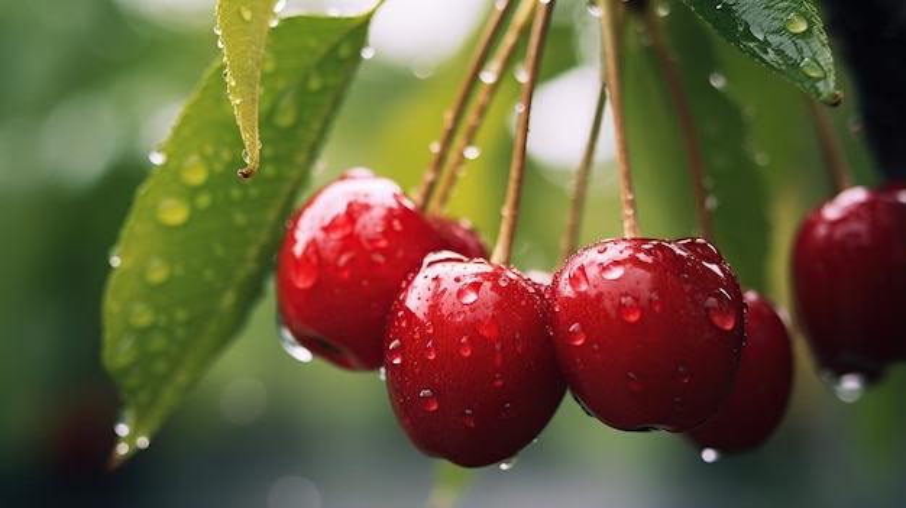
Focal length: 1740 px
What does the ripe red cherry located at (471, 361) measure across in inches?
0.9 in
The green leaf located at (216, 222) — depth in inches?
8.5 in
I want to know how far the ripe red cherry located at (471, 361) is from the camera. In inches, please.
7.2 in
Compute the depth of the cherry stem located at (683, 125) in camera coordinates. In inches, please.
8.9 in
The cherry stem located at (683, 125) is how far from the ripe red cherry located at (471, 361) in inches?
2.3 in
